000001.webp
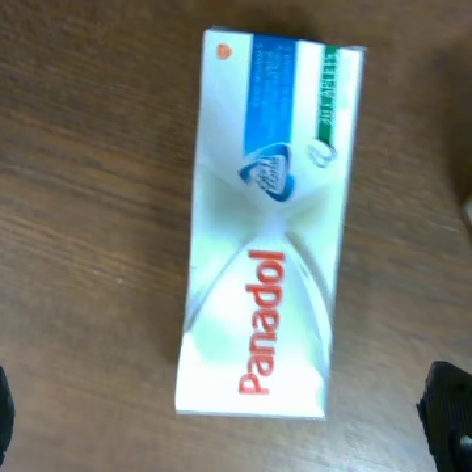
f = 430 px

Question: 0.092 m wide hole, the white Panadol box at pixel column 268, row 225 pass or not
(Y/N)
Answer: Y

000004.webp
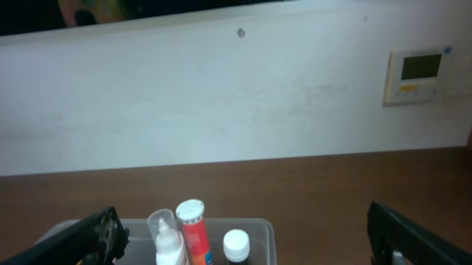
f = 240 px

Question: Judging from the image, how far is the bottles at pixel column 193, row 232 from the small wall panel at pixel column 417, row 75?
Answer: 0.602 m

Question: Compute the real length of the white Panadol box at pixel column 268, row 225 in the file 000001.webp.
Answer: 0.122 m

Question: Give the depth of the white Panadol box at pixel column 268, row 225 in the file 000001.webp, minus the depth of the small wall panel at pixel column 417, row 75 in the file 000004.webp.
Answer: -0.419 m

